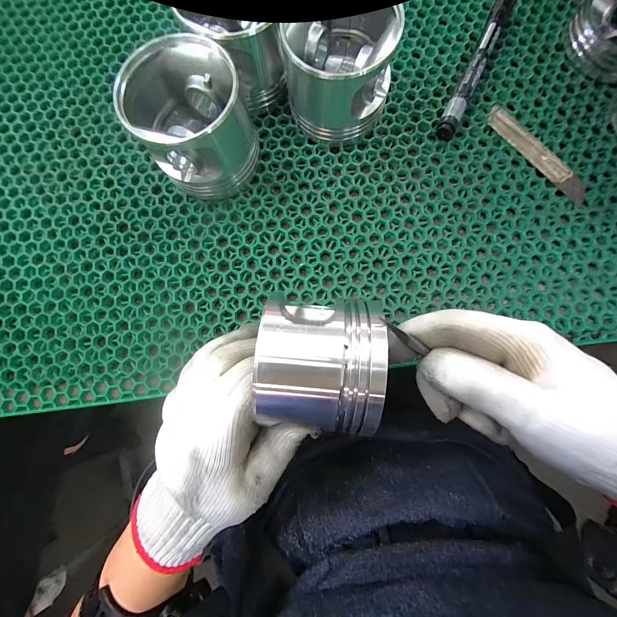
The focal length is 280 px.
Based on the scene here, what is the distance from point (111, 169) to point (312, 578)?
0.369 metres

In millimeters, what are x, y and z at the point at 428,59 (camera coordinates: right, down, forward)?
(106, -221, 253)

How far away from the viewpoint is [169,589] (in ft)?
0.623

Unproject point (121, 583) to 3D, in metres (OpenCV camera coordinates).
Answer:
(-0.117, 0.172, 0.178)

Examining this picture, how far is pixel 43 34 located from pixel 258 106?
219 mm

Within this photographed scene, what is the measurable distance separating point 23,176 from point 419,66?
1.178ft

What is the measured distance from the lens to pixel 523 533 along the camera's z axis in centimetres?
23.6

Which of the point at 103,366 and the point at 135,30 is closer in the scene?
the point at 103,366

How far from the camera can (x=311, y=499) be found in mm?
272

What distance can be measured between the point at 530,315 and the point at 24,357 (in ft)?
1.299

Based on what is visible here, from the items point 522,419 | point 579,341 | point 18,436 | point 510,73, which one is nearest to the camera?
point 522,419

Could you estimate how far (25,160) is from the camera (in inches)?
9.79

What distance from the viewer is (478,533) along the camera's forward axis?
246mm

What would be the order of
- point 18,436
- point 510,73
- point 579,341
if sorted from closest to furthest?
point 579,341 < point 510,73 < point 18,436

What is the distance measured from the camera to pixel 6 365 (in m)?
0.224

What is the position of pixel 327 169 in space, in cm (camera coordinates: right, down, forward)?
(1.6, -11.7, 24.1)

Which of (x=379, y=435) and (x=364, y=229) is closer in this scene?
(x=364, y=229)

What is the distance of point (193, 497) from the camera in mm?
154

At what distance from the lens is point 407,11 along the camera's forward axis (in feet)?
0.852

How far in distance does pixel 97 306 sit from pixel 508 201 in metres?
0.346

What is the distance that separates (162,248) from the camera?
0.776ft

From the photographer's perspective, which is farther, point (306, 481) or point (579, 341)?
point (306, 481)

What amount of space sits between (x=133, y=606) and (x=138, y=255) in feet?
0.778
